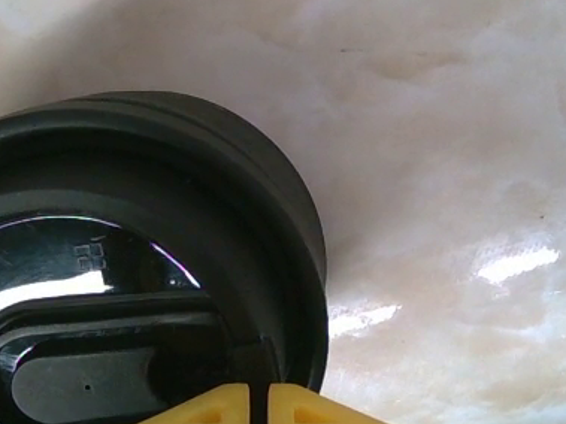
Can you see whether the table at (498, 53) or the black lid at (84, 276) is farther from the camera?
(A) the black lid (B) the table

B

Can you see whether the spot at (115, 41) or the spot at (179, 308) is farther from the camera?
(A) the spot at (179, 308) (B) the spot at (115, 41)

B

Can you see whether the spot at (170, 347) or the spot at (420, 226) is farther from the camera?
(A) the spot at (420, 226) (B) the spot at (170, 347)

A

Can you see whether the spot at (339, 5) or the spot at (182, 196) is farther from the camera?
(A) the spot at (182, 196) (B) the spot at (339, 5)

B

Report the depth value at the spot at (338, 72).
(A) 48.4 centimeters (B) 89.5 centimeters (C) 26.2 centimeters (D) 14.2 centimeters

D

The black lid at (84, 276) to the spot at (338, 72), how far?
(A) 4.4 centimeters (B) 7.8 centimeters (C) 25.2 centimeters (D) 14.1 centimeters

B

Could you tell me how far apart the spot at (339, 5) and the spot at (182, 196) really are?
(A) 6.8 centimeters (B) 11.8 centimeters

A

